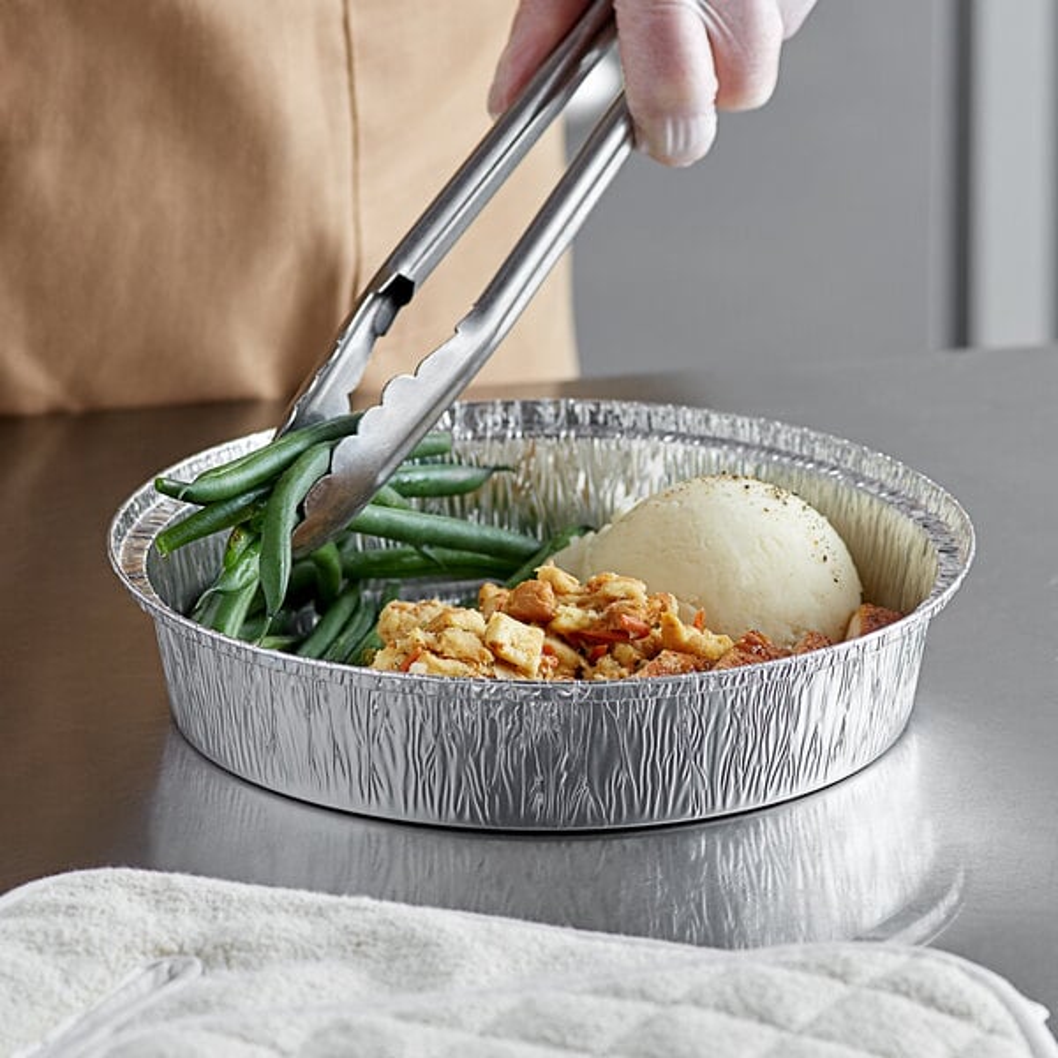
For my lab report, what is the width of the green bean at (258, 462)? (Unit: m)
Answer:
Something like 0.008 m.
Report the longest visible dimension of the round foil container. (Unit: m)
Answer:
0.194 m, roughly.
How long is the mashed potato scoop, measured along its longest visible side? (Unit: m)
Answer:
It's 0.080 m long.
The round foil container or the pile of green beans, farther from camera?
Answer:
The pile of green beans, by depth.
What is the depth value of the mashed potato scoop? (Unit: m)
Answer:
I'd estimate 0.814 m.
